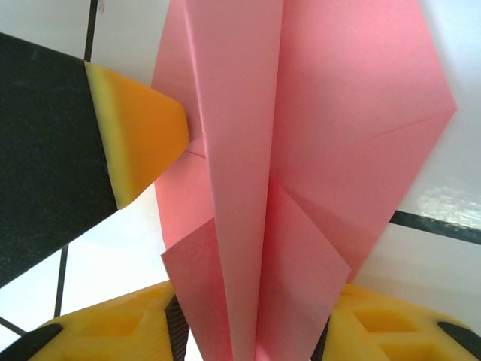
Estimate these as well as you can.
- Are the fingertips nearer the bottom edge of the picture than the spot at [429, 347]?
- No.
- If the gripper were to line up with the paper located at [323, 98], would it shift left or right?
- Right.
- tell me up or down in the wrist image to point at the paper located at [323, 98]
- Up.
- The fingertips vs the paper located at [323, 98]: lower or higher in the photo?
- Lower.
